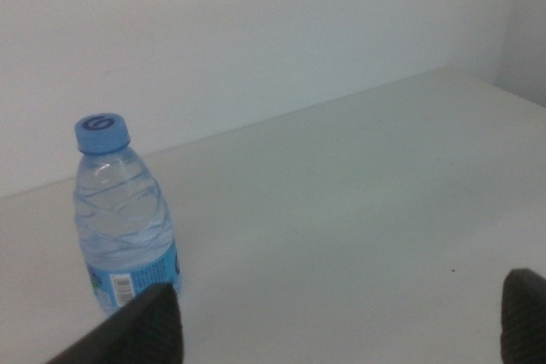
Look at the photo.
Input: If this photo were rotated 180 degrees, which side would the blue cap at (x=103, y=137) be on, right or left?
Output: Right
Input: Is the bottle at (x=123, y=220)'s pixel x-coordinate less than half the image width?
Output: Yes
